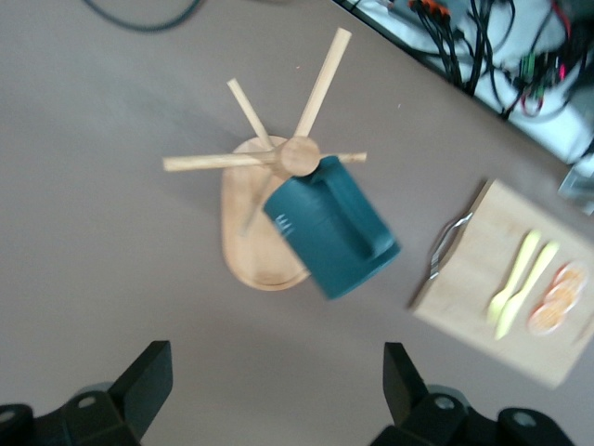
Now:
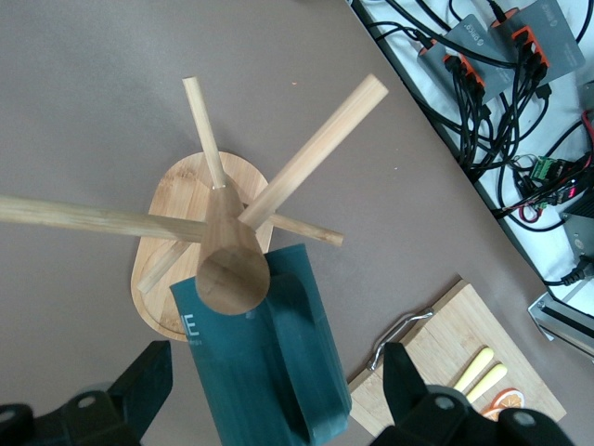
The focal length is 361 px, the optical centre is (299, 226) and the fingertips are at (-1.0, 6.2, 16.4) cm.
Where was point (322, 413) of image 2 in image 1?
[375, 231]
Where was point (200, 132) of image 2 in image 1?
[248, 114]
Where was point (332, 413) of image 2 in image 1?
[382, 231]
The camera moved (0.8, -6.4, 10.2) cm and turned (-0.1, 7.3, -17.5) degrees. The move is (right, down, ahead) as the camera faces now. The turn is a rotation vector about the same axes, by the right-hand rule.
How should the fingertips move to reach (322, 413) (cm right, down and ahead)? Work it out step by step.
In image 1: (375, 231)
Lens distortion: small
Without the rotation = (375, 231) rotated by (0.1, -7.3, 17.5) degrees = (324, 246)
Parallax in y = 246 - 413 = -167 px
Pixels from centre = 246 - 226 = 20 px
Depth = (focal length · move down - pixels from centre · move ahead) / parallax = (361 · (-6.4) - 20 · 10.2) / (-167) = (-2310.4 - 204) / (-167) = -2514.4 / (-167) = 15.1 cm
Right of the camera = (x - centre x) · depth / focal length = (322 - 299) · 15.1 / 361 = 1.0 cm
Down from the camera = (y - centre y) · depth / focal length = (413 - 226) · 15.1 / 361 = 7.8 cm
From the fingertips = (right, down, depth) - fingertips = (1.0, 7.8, 15.1) - (-1.0, 6.2, 16.4) = (2.0, 1.6, -1.3) cm
If I closed now, would that point be between the fingertips? maybe
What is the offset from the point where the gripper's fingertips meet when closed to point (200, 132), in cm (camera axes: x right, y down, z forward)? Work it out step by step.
In image 1: (248, 114)
Lens distortion: small
Without the rotation = (248, 114) rotated by (0.1, -7.3, 17.5) degrees = (238, 94)
Parallax in x = 238 - 200 = 38 px
Pixels from centre = 238 - 299 = -61 px
Depth = (focal length · move right - pixels from centre · move ahead) / parallax = (361 · 0.8 - (-61) · 10.2) / 38 = (288.8 - (-622.2)) / 38 = 911 / 38 = 24.0 cm
Right of the camera = (x - centre x) · depth / focal length = (200 - 299) · 24.0 / 361 = -6.6 cm
Down from the camera = (y - centre y) · depth / focal length = (132 - 226) · 24.0 / 361 = -6.2 cm
From the fingertips = (right, down, depth) - fingertips = (-6.6, -6.2, 24.0) - (-1.0, 6.2, 16.4) = (-5.6, -12.4, 7.6) cm
If I closed now, would that point be between the fingertips? no
